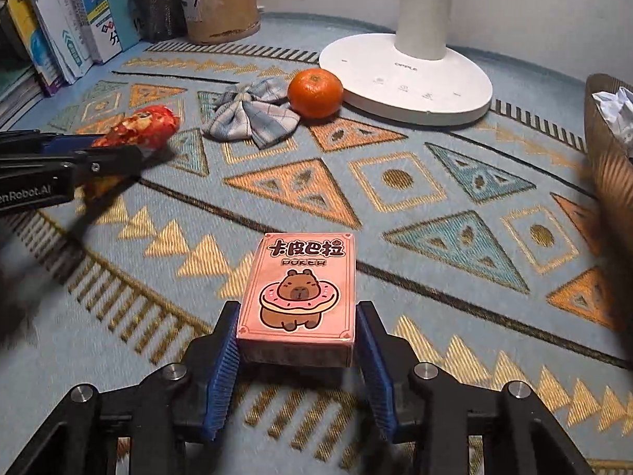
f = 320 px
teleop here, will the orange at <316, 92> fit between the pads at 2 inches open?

Yes

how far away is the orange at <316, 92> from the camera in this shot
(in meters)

~0.20 meters

